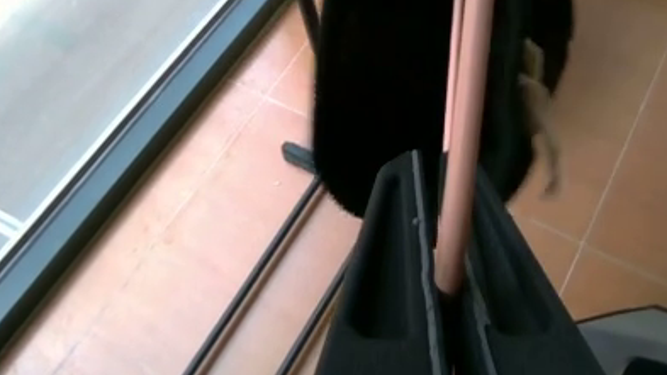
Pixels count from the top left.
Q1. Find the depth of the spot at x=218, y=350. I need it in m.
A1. Approx. 1.13 m

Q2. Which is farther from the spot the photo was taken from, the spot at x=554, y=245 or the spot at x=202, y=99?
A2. The spot at x=202, y=99

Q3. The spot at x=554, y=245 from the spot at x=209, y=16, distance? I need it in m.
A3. Approx. 1.02 m

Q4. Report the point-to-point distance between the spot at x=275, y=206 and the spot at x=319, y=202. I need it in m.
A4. Approx. 0.10 m

